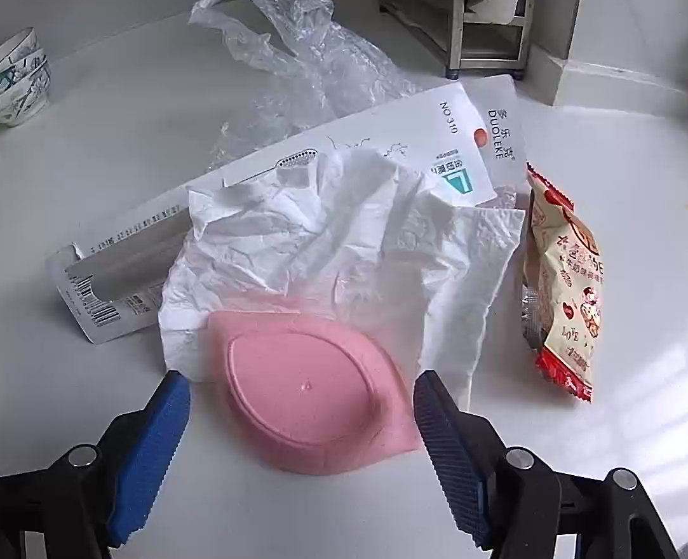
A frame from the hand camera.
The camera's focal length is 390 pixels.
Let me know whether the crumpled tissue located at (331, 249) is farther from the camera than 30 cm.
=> No
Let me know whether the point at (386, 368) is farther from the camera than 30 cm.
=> No
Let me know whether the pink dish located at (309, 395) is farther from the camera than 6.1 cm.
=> Yes
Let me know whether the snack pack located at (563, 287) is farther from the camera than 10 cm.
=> Yes
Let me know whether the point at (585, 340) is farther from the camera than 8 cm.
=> Yes
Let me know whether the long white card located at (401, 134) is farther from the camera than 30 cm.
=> No
